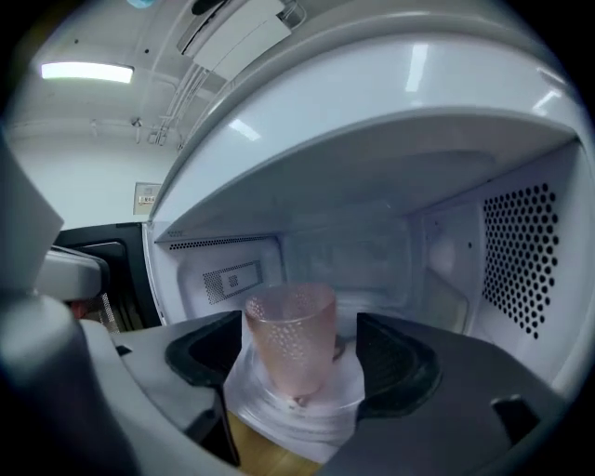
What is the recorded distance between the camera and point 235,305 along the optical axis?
0.839ft

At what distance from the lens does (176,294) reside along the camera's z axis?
0.473 ft

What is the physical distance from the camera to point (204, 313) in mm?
193

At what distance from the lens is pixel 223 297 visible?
0.233 metres

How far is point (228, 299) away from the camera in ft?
0.794

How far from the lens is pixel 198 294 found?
187 mm

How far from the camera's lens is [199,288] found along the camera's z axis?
0.190 meters

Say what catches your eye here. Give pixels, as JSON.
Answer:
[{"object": "pink translucent cup", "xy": [290, 339]}, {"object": "glass turntable", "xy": [271, 414]}]

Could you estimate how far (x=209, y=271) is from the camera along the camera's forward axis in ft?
0.694
